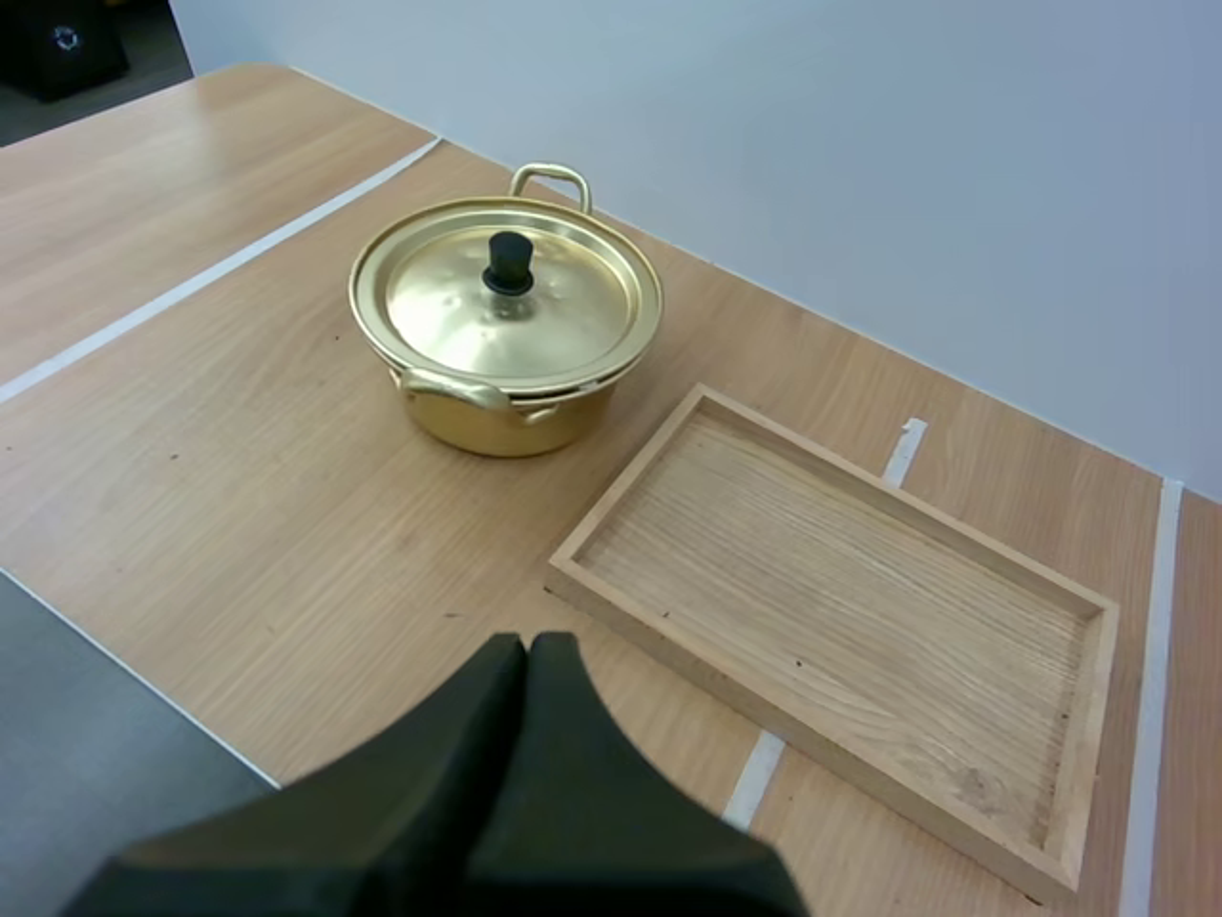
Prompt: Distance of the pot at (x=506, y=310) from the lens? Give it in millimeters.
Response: About 391 millimeters.

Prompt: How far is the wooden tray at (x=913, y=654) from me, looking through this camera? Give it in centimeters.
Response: About 37.1 centimeters.

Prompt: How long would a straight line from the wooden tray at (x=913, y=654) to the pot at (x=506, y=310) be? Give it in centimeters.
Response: About 27.4 centimeters.

